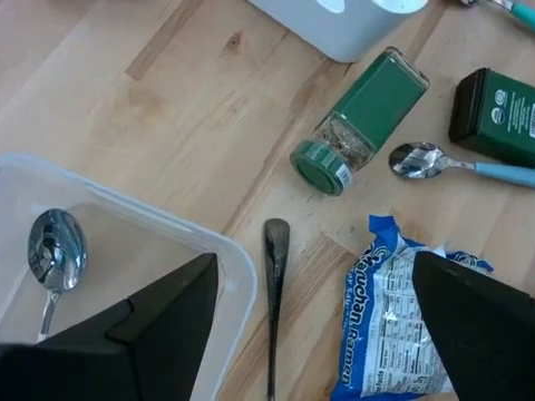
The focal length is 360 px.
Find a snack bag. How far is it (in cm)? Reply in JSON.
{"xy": [390, 371], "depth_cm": 23.0}
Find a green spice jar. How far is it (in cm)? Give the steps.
Position in the image: (361, 121)
Opposite edges: (337, 102), (383, 144)
Span in the image = sqrt((383 - 337)^2 + (144 - 102)^2) = 62 px
Physical span: about 4.1 cm
Depth = focal length * physical span / span in the image = 360 * 4.1 / 62 = 23.8 cm
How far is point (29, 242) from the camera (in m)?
0.207
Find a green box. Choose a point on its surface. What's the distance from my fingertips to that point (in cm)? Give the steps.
Where the fingertips would meet: at (317, 267), depth: about 11.0 cm
Green box: at (507, 123), depth: about 28.1 cm
Forward = object depth - fingertip depth = 28.1 - 11.0 = 17.1 cm
Right of the fingertips: about 16.5 cm
Down from the fingertips: about -8.3 cm
Straight-line distance = sqrt(forward^2 + right^2 + down^2) = sqrt(17.1^2 + 16.5^2 + (-8.3)^2) = 25.2 cm
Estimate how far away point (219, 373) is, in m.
0.244
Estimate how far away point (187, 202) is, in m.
0.251
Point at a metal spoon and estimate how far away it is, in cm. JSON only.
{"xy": [56, 238], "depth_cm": 20.3}
